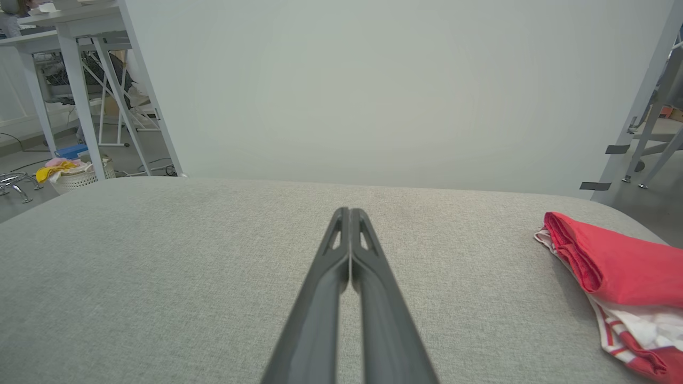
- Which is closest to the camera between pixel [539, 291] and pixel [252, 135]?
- Pixel [539, 291]
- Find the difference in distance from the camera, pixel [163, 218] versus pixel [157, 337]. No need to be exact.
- About 17 cm
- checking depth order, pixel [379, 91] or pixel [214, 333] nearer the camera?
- Pixel [214, 333]
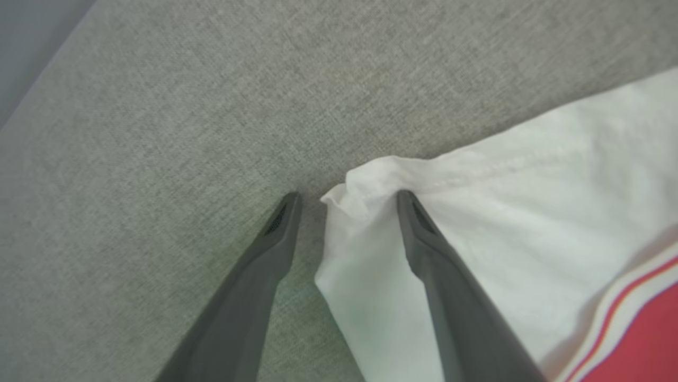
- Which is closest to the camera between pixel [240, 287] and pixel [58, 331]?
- Pixel [240, 287]
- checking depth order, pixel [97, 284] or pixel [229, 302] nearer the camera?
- Pixel [229, 302]
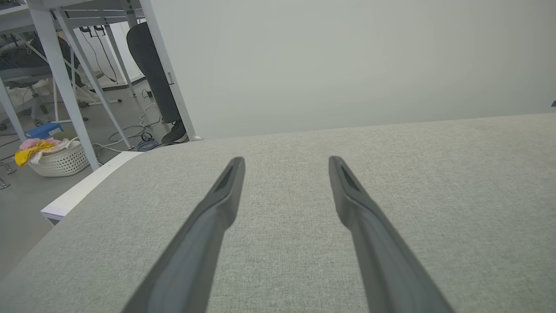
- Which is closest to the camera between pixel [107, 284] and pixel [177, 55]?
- Pixel [107, 284]
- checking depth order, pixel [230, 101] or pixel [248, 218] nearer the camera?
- Pixel [248, 218]
